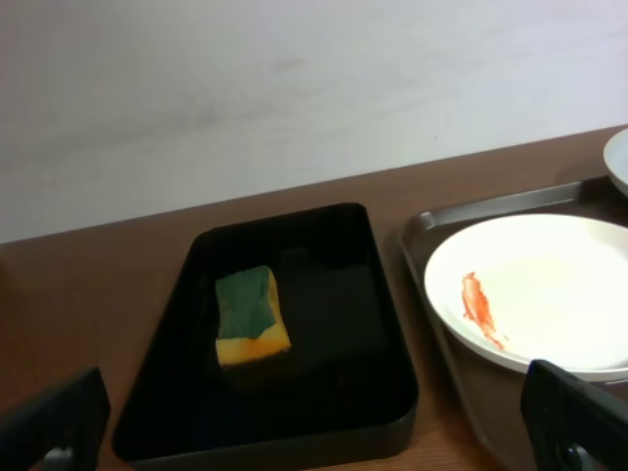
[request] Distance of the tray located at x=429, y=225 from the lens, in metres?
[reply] Somewhere near 0.454 m.
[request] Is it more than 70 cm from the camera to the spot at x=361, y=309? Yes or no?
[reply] No
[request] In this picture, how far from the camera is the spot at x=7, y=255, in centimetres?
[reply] Approximately 63.0 cm.
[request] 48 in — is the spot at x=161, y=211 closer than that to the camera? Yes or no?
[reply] Yes
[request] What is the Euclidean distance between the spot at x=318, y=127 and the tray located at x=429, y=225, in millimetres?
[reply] Roughly 224 mm in a straight line.
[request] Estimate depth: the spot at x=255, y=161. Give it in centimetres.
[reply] Its depth is about 61.1 cm.
